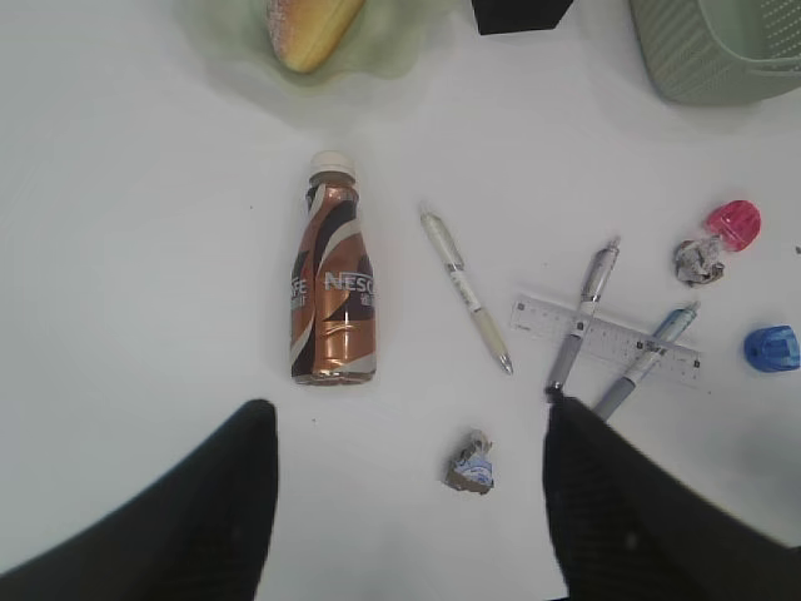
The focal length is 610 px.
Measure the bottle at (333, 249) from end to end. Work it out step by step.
Physical size ~ 16.4 cm
Endpoints: (333, 152), (333, 383)
Apparent size = 383 - 152 = 231 px
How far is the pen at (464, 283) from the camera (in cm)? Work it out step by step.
Physical size ~ 14.7 cm
Endpoints: (422, 204), (511, 372)
Apparent size = sqrt((511 - 422)**2 + (372 - 204)**2) = 190 px
Distance = focal length * physical size / apparent size = 610 * 14.7 / 190 = 47.2 cm
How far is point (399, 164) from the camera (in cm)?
48.8
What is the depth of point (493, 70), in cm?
52.2
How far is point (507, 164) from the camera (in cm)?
50.7
